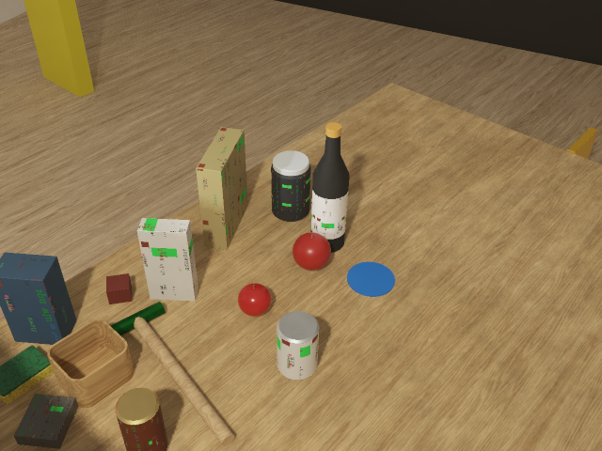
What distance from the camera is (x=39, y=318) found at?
1.177 meters

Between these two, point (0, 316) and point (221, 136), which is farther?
point (0, 316)

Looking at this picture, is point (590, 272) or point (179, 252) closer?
point (179, 252)

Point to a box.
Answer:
[222,187]

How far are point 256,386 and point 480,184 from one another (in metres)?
0.816

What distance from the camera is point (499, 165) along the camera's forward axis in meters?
1.703

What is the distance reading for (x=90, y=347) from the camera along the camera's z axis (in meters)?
1.198

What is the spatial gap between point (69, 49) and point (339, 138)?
228.1 cm

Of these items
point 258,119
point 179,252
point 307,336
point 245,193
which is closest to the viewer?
point 307,336

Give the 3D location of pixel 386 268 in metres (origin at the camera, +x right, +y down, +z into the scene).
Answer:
(0.183, 0.092, 1.393)

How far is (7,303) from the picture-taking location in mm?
1160

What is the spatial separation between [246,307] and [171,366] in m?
0.183

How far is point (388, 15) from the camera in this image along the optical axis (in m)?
4.020

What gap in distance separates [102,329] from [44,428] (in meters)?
0.199

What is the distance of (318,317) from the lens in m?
1.289

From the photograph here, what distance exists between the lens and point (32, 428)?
3.472ft

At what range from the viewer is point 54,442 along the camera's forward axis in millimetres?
1048

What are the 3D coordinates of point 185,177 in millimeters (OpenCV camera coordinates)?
(-492, -207, 2768)
